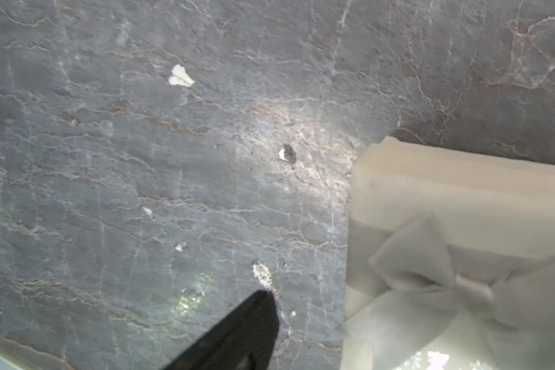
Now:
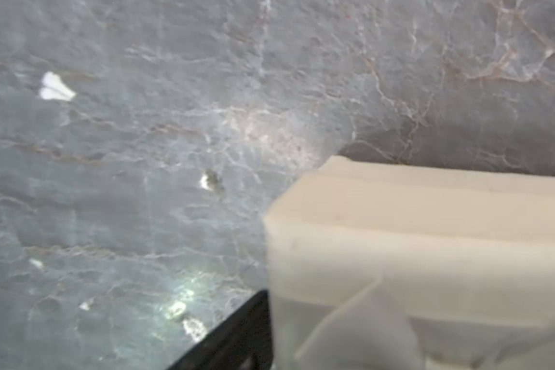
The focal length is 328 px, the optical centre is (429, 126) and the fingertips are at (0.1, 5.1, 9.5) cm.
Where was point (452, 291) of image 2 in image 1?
[477, 228]
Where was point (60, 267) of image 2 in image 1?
[165, 215]
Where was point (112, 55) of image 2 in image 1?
[225, 54]
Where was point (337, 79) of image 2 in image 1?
[389, 80]
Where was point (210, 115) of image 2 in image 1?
[292, 102]
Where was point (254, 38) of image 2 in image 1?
[330, 47]
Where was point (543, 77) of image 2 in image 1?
[546, 86]
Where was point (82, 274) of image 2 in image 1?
[180, 221]
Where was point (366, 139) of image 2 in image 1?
[408, 127]
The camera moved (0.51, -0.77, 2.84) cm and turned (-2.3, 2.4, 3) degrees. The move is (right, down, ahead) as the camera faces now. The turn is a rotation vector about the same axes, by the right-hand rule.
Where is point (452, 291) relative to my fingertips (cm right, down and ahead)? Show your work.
Match in image 1: (477, 228)
Lens distortion: small
Without the rotation = (477, 228) rotated by (2.3, -2.4, -3) degrees = (467, 211)
Shift in y = 211 - 291 = -80 px
Pixels from centre = 211 - 126 = 85 px
Depth = (focal length · move down - pixels from centre · move ahead) / shift = (328 · (-0.77) - 85 · 2.84) / (-80) = (-252.56 - 241.4) / (-80) = -493.96 / (-80) = 6.2 cm
Right of the camera ≈ 0.4 cm
Down from the camera ≈ 2.9 cm
Offset = (right, down, depth) - fingertips = (0.4, 2.9, 6.2) - (0.1, 5.1, 9.5) = (0.3, -2.2, -3.3) cm
Between the fingers? no
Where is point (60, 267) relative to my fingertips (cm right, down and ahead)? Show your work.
Match in image 1: (165, 215)
Lens distortion: small
Without the rotation = (165, 215) rotated by (2.3, -2.4, -3) degrees = (150, 218)
Shift in x = 150 - 60 = 90 px
Pixels from centre = 150 - 429 = -279 px
Depth = (focal length · move right - pixels from centre · move ahead) / shift = (328 · 0.51 - (-279) · 2.84) / 90 = (167.28 - (-792.36)) / 90 = 959.64 / 90 = 10.7 cm
Right of the camera ≈ -12.1 cm
Down from the camera ≈ 4.3 cm
Offset = (right, down, depth) - fingertips = (-12.1, 4.3, 10.7) - (0.1, 5.1, 9.5) = (-12.2, -0.8, 1.2) cm
Between the fingers? no
